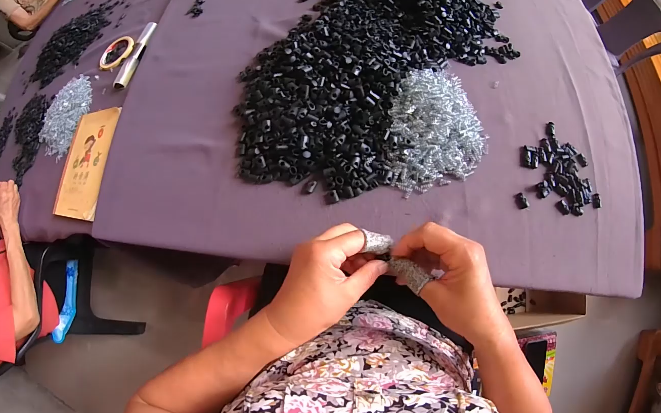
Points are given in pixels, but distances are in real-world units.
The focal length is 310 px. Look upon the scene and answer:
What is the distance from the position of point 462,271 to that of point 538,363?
0.733 meters

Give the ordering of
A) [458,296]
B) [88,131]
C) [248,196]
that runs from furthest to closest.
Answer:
[88,131] → [248,196] → [458,296]

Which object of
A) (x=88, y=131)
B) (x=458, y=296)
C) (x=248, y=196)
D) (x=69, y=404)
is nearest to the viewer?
(x=458, y=296)

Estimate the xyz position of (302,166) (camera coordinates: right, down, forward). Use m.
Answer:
(-0.032, -0.047, 0.364)

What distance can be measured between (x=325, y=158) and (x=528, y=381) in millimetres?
344

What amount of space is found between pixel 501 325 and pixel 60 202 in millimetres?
708

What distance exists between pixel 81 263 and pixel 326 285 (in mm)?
772

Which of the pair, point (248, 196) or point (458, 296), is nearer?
point (458, 296)

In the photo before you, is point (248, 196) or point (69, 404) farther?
point (69, 404)

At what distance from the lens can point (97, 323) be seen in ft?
2.406

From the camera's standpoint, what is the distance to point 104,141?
43.9 cm

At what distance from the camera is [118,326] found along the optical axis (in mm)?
835

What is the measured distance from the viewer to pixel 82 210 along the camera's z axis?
16.13 inches

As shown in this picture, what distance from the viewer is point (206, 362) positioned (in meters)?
0.259

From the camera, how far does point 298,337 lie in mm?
249

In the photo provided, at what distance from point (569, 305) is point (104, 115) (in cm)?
135.4

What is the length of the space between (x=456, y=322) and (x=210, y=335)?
1.037 feet

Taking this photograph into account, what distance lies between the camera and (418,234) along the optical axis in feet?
0.881

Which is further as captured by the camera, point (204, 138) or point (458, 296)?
point (204, 138)

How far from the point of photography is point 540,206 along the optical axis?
1.124ft

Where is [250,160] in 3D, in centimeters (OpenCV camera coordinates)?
(-9.9, -5.9, 37.6)

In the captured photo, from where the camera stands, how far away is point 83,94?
0.485m

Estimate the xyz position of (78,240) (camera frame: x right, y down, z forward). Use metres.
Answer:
(-0.634, 0.058, 0.593)
